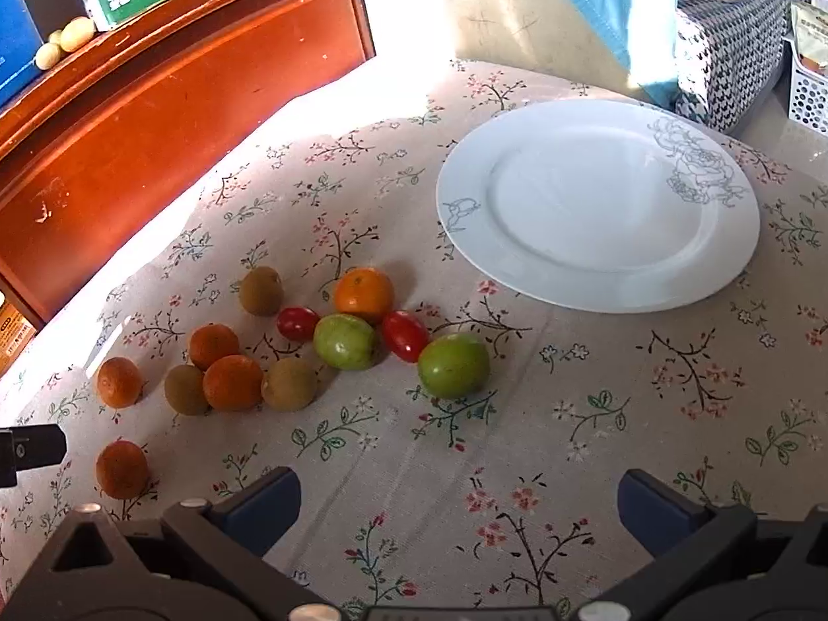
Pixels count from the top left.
**Okay, the floral tablecloth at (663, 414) versus the white plate: which one's closer to the camera?
A: the white plate B: the floral tablecloth**
B

**Can I get the width of the green fruit?
A: 2.0 centimetres B: 3.3 centimetres**
B

**Measure the white plate at (597, 210) to the floral tablecloth, straight line.
A: 13.7 centimetres B: 3.1 centimetres C: 6.5 centimetres**
A

